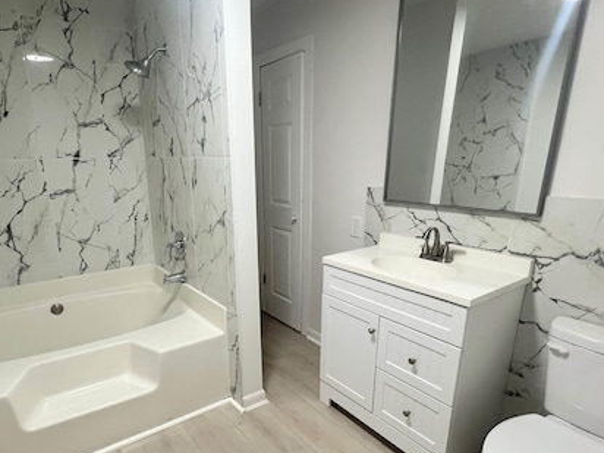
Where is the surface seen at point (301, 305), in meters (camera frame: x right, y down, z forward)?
(-0.02, 0.62, 2.81)

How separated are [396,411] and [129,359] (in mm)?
1356

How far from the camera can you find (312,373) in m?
2.31

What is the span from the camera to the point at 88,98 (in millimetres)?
2386

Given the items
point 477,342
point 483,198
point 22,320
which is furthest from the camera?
point 22,320

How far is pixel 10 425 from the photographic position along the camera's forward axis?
130 cm

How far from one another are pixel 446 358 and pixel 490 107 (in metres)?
1.05

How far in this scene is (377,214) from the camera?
2.17 meters

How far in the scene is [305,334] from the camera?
9.17 ft

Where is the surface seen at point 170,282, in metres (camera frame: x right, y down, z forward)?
(-0.86, 0.37, 2.29)

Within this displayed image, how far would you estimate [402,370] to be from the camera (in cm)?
157

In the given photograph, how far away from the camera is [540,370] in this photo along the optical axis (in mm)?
1604

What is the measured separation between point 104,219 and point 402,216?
6.47 ft

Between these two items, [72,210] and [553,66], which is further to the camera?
[72,210]

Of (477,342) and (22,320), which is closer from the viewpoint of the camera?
(477,342)

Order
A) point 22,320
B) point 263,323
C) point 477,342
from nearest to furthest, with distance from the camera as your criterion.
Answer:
point 477,342
point 22,320
point 263,323

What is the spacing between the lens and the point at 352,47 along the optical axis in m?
2.25

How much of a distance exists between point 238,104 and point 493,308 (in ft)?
4.40

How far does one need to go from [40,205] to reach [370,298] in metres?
2.13

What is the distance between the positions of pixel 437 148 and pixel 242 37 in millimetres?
1028

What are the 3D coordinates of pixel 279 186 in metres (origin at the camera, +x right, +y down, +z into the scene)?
(-0.20, -0.28, 2.89)

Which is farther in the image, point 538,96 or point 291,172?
point 291,172

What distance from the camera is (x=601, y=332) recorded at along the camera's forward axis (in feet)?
4.50
